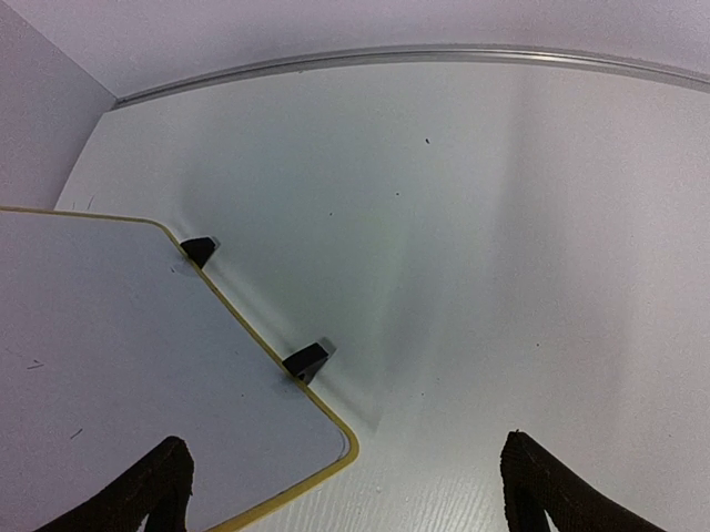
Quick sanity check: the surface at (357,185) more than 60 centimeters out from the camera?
No
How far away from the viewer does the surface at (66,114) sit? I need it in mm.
551 millimeters
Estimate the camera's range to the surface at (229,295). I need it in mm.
318 millimeters
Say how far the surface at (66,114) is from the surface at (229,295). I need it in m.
0.582 meters
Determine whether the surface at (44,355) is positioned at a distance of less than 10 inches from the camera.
Yes
